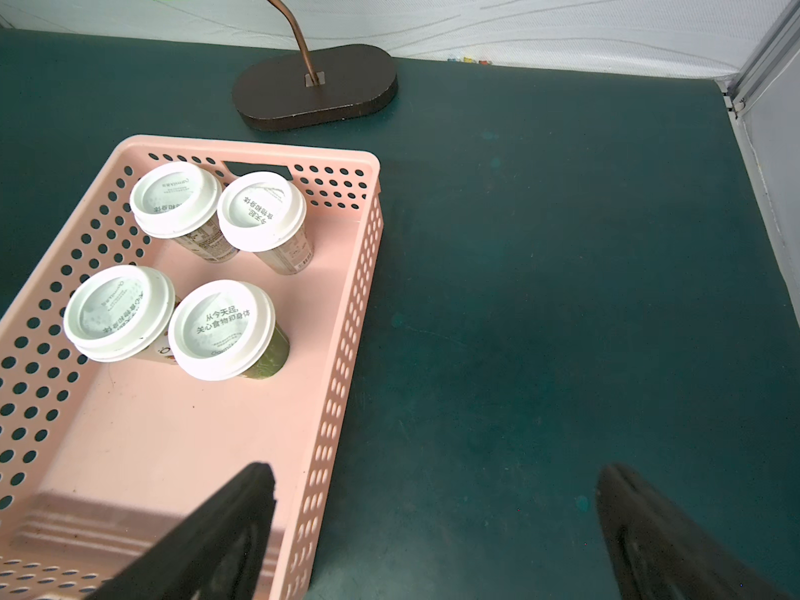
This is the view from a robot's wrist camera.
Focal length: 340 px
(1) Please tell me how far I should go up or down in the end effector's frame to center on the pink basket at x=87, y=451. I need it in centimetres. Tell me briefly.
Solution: It's 15.2 centimetres down in the gripper's frame.
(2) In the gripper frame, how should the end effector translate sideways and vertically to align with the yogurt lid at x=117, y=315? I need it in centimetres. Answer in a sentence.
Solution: It's 24.6 centimetres to the left and 4.5 centimetres down in the gripper's frame.
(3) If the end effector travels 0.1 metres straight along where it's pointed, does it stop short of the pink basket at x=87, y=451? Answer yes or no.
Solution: yes
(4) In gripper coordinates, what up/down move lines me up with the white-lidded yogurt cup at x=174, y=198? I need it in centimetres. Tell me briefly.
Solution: It's 2.3 centimetres up in the gripper's frame.
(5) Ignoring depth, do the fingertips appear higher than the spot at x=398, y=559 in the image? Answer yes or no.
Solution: Yes.
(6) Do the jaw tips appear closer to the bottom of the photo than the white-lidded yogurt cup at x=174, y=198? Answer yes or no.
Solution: Yes.
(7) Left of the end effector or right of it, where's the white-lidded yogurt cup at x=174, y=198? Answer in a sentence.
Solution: The side of the gripper that the white-lidded yogurt cup at x=174, y=198 is on is the left.
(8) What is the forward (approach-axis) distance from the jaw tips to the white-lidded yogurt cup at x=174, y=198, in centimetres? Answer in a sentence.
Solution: Moving straight along its axis, the tool tip reaches the level of the white-lidded yogurt cup at x=174, y=198 after 24.6 centimetres.
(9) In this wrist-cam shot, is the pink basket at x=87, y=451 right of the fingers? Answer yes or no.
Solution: no
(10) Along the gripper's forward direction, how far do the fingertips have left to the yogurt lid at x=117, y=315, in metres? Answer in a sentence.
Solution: The fingertips would come level with the yogurt lid at x=117, y=315 after a forward move of 0.163 metres.
